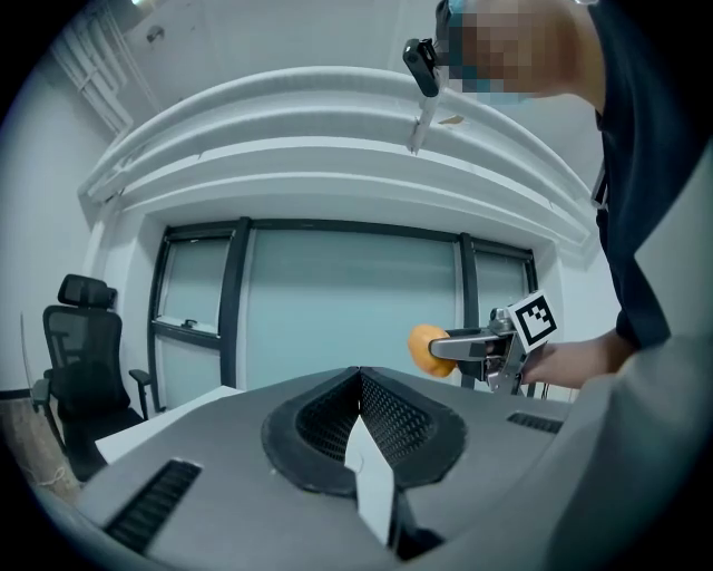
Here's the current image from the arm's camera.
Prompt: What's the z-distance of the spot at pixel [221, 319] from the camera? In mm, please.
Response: The camera is 955 mm from the spot at pixel [221, 319].

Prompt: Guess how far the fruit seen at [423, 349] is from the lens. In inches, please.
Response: Roughly 9.4 in from the viewpoint.

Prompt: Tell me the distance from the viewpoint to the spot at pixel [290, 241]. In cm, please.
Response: Approximately 116.7 cm.

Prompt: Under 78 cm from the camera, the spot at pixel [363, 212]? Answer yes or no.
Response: no

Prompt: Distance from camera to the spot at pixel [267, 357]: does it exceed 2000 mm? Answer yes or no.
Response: no

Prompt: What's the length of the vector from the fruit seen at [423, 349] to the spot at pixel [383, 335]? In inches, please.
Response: Just about 35.4 in.

